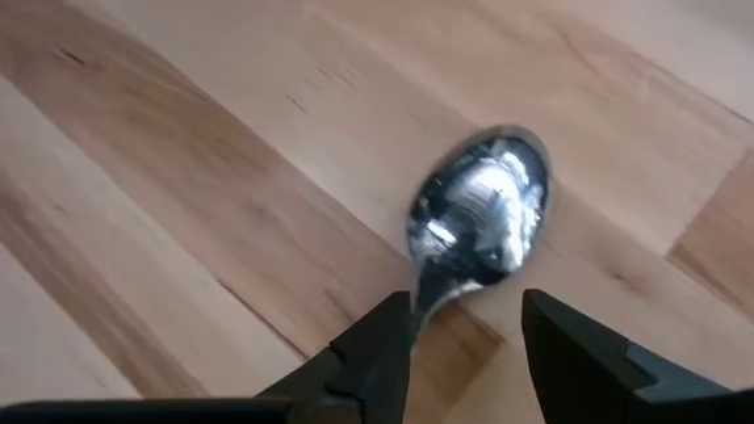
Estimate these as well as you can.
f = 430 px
Please report the left/right offset of the spoon located at (x=477, y=213) from the gripper.
right: 0.3 cm
The spoon located at (x=477, y=213) is how far from the camera?
A) 30.9 cm B) 18.9 cm C) 11.6 cm D) 7.1 cm
C
Find the gripper-frame vertical offset from the pointing axis to the spoon located at (x=477, y=213).
A) up: 2.1 cm B) down: 2.1 cm
A
